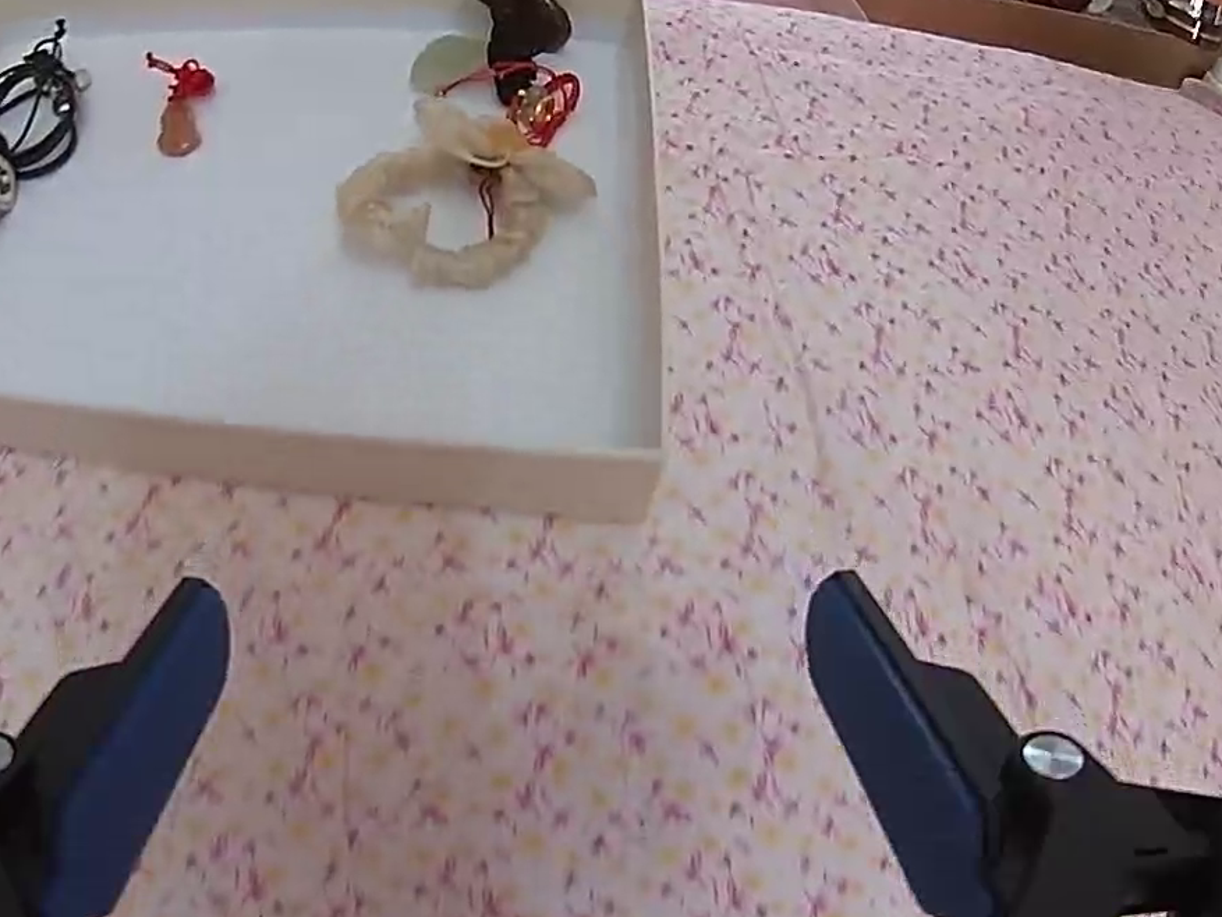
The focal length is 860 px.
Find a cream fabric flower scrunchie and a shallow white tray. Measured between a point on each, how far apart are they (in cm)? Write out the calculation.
Cream fabric flower scrunchie: pixel (537, 181), depth: about 28.0 cm
Shallow white tray: pixel (158, 314), depth: about 26.7 cm
Difference across the image: about 13.2 cm
Depth difference = 28.0 - 26.7 = 1.3 cm
Straight-line distance = sqrt(difference across the image^2 + depth difference^2) = sqrt(13.2^2 + 1.3^2) = 13.3 cm
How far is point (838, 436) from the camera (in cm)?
24.1
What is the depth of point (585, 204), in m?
0.30
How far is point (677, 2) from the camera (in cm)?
39.7
